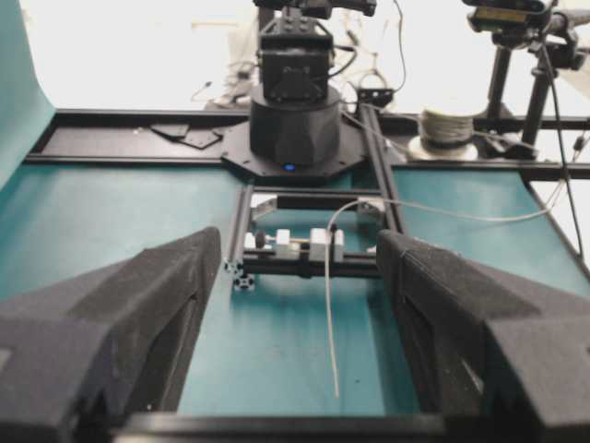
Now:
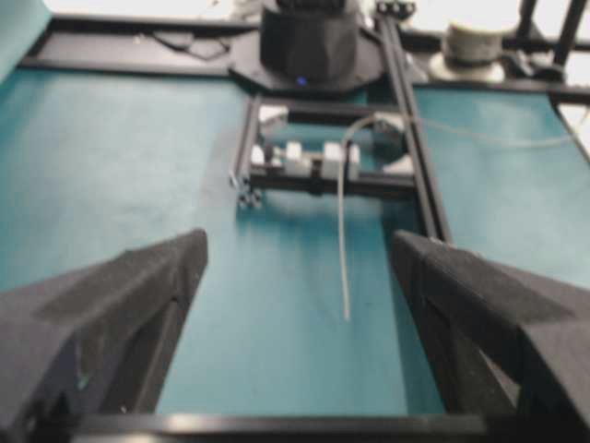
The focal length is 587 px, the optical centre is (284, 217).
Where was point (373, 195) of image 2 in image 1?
[358, 274]
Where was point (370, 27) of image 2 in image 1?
[351, 114]
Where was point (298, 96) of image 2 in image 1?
[286, 182]
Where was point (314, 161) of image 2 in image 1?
[302, 245]
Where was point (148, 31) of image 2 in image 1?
[147, 124]
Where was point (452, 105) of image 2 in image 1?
[430, 185]
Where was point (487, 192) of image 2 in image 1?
hidden
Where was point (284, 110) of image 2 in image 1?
[273, 195]
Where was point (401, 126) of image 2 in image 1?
[382, 207]
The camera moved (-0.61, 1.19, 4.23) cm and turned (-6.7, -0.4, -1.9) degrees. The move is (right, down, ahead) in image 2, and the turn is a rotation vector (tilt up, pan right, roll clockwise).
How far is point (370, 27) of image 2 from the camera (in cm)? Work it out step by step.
In image 1: (351, 114)
Lens distortion: small
Corrected for the turn = (351, 114) rotated by (6.7, 0.4, 1.9) degrees = (362, 44)
Shift in y = 44 - 27 = 17 px
Pixels from centre = 44 - 217 = -173 px
Depth = (focal length × move down - pixels from centre × move ahead) / shift = (587 × 1.19 - (-173) × 4.23) / 17 = (698.53 - (-731.79)) / 17 = 1430.32 / 17 = 84.1 cm
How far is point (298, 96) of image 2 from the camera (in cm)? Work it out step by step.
In image 1: (286, 182)
Lens distortion: small
Corrected for the turn = (286, 182) rotated by (6.7, 0.4, 1.9) degrees = (292, 112)
Shift in y = 112 - 96 = 16 px
Pixels from centre = 112 - 217 = -105 px
Depth = (focal length × move down - pixels from centre × move ahead) / shift = (587 × 1.19 - (-105) × 4.23) / 16 = (698.53 - (-444.15)) / 16 = 1142.68 / 16 = 71.4 cm
